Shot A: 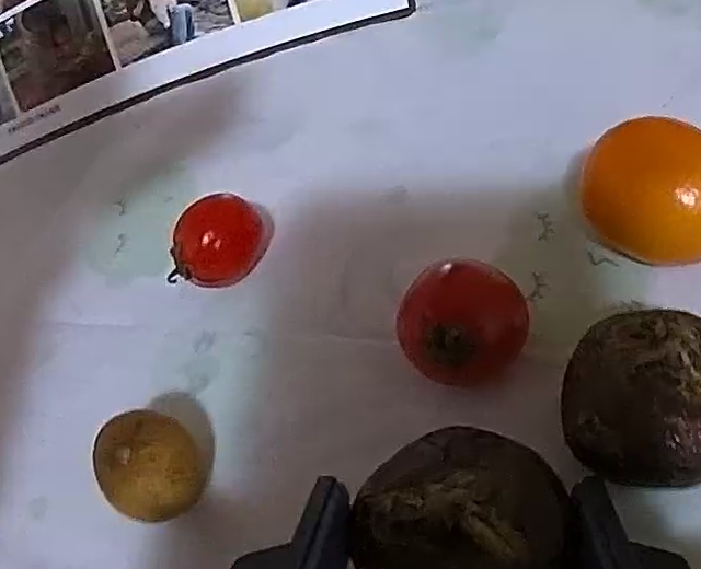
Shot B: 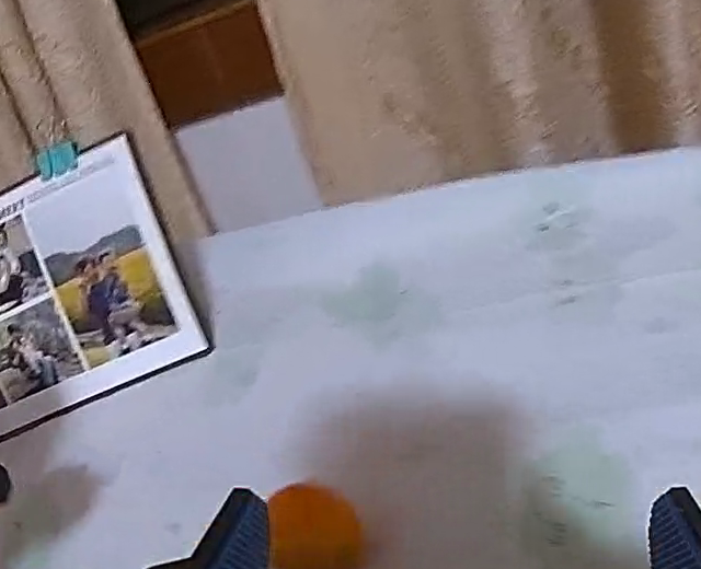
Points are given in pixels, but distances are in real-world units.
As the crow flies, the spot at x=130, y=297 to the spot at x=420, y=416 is 207 mm.
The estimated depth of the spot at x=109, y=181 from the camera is 396 mm.
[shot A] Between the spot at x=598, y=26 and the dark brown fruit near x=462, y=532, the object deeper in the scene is the spot at x=598, y=26.
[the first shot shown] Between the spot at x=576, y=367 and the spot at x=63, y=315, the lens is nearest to the spot at x=576, y=367.
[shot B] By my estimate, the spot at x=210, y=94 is 775 mm from the camera.
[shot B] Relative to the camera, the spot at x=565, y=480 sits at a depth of 240 mm.
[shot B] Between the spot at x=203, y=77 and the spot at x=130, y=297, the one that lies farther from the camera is the spot at x=203, y=77.
